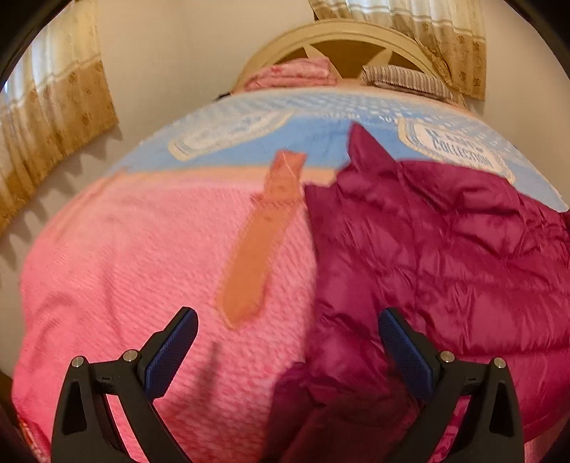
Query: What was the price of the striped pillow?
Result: The photo cannot show that.
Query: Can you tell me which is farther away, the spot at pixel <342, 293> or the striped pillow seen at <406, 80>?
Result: The striped pillow seen at <406, 80>.
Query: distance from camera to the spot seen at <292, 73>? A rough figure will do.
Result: 103 cm.
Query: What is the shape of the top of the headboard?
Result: A curved arch
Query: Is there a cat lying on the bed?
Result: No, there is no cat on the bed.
